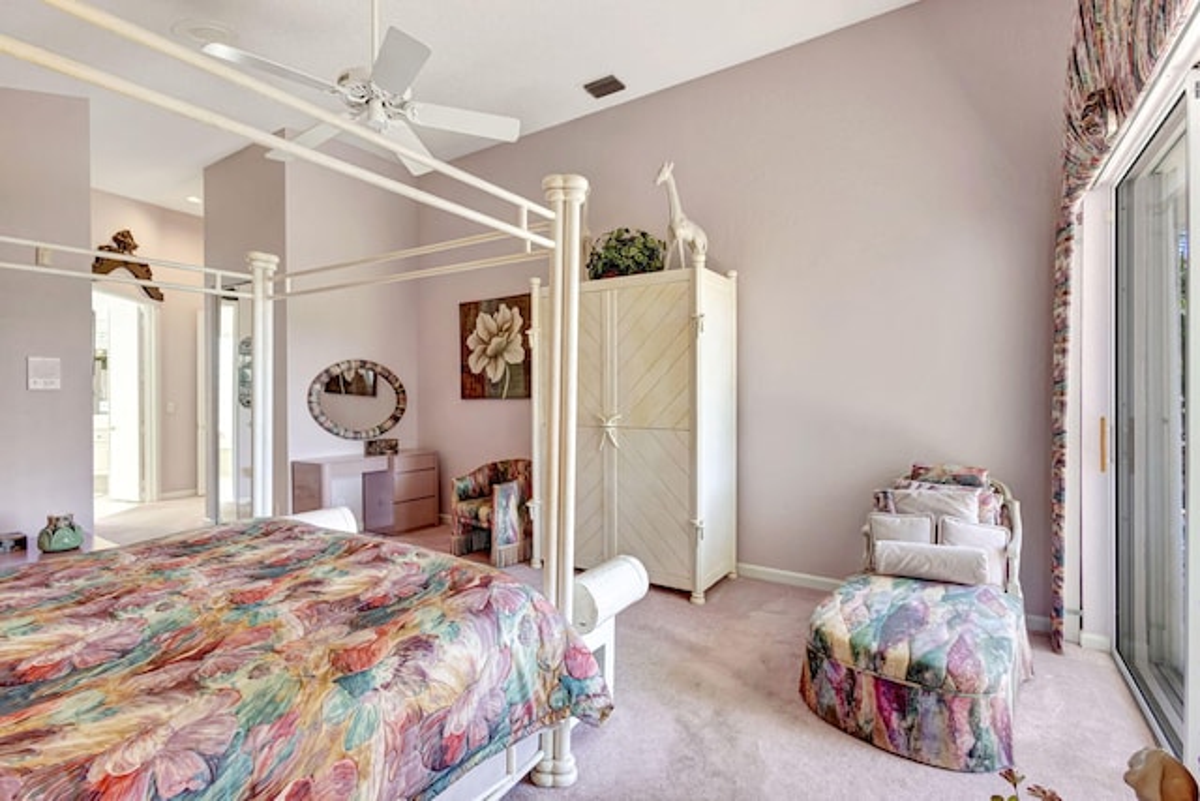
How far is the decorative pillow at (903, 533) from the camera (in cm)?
269.9
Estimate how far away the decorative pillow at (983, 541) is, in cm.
256.8
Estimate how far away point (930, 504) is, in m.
2.727
